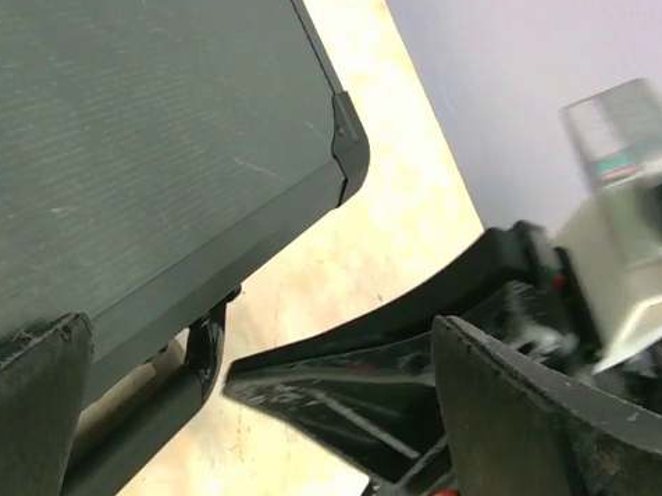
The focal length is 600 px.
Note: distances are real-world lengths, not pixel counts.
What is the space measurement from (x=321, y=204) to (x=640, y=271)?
0.441 ft

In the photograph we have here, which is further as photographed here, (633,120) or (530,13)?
(530,13)

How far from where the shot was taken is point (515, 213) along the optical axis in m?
0.797

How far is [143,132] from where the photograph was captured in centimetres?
18.8

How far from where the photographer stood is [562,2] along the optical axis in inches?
26.71

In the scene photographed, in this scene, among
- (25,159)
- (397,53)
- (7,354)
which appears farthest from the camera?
(397,53)

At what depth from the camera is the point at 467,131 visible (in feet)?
2.547

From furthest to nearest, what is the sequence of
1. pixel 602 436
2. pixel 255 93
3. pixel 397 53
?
pixel 397 53
pixel 255 93
pixel 602 436

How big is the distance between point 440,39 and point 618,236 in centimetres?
62.7

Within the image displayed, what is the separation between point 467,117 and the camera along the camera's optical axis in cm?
77.0

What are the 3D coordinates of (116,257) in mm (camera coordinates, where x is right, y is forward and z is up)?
(-62, 167, -3)

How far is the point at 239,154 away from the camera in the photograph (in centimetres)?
22.7

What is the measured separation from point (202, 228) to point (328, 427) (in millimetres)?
96

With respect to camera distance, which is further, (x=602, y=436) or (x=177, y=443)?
(x=177, y=443)

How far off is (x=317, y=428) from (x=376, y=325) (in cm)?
5.1

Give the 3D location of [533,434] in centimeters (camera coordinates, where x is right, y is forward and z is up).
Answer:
(3.1, 9.8, -2.9)

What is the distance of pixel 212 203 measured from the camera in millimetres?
207

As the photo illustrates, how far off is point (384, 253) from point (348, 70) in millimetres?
162

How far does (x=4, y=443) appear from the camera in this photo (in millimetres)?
96

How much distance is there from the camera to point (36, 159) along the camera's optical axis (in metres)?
0.153

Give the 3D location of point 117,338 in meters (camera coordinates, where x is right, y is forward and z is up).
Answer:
(-0.060, 0.161, -0.025)

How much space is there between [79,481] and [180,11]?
0.179m

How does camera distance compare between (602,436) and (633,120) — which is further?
(633,120)
